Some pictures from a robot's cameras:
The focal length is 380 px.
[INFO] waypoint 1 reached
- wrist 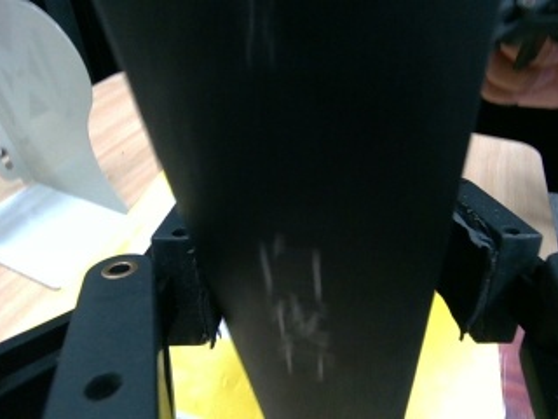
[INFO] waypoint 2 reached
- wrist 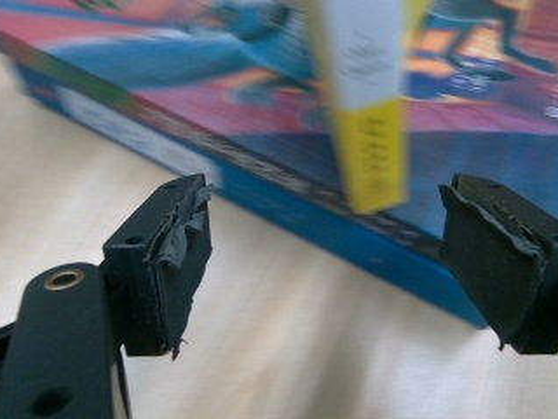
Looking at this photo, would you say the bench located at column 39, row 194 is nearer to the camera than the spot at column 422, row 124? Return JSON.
{"estimate": false}

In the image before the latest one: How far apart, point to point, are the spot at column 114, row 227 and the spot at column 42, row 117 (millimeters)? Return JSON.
{"estimate_mm": 102}

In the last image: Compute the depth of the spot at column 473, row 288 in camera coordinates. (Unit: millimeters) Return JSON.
{"estimate_mm": 87}

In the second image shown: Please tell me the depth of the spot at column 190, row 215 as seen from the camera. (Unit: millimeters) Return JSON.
{"estimate_mm": 93}

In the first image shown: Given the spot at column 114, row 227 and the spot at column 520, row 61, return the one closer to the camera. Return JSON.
{"estimate": "spot at column 520, row 61"}

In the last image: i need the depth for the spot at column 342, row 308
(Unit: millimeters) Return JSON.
{"estimate_mm": 147}

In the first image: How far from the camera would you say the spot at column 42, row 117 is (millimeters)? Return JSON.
{"estimate_mm": 310}

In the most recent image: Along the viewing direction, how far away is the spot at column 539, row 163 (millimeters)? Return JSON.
{"estimate_mm": 124}

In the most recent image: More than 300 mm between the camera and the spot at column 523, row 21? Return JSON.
{"estimate": false}

